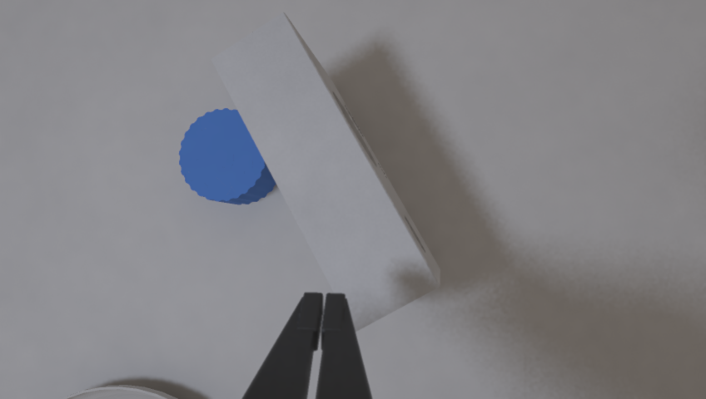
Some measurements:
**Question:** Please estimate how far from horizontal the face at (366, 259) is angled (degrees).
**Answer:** ~0 degrees

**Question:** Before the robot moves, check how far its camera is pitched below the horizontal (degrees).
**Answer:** ~78 degrees

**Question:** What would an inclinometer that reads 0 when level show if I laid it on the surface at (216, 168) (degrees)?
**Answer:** ~0 degrees

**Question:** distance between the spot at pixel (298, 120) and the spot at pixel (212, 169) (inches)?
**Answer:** ~3.7 in

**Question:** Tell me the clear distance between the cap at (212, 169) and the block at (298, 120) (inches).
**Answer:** ~0.4 in

